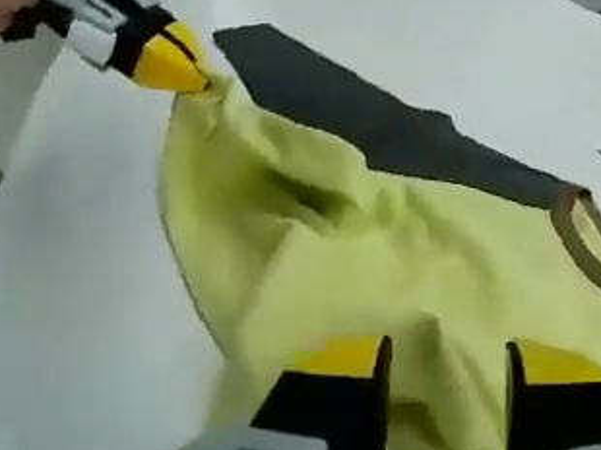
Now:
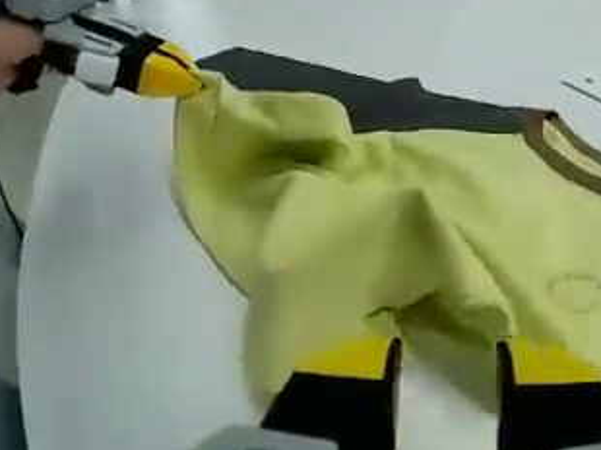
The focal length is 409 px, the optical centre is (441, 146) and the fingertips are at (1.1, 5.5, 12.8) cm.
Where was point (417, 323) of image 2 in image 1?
[403, 425]
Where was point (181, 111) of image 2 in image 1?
[179, 108]
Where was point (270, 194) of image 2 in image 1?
[264, 237]
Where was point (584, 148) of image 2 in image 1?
out of view
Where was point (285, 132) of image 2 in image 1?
[291, 170]
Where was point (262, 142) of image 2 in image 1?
[265, 171]
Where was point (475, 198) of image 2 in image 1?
[485, 281]
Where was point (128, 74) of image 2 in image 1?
[126, 54]
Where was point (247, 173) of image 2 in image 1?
[245, 196]
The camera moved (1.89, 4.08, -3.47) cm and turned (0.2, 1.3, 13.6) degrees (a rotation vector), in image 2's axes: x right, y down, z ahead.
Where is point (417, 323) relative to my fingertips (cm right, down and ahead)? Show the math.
Same point in image 1: (403, 425)
Lens distortion: too large to triangulate
Estimated depth ≈ 19.6 cm
Right of the camera ≈ -1.2 cm
Down from the camera ≈ 9.1 cm
From the fingertips = (right, down, depth) - fingertips = (-1.2, 9.1, 19.6) - (1.1, 5.5, 12.8) = (-2.3, 3.6, 6.8) cm
Between the fingers? no
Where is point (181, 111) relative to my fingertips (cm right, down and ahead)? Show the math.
Same point in image 1: (179, 108)
Lens distortion: too large to triangulate
Estimated depth ≈ 25.2 cm
Right of the camera ≈ -18.8 cm
Down from the camera ≈ -2.5 cm
From the fingertips = (right, down, depth) - fingertips = (-18.8, -2.5, 25.2) - (1.1, 5.5, 12.8) = (-19.9, -8.0, 12.4) cm
Between the fingers? no
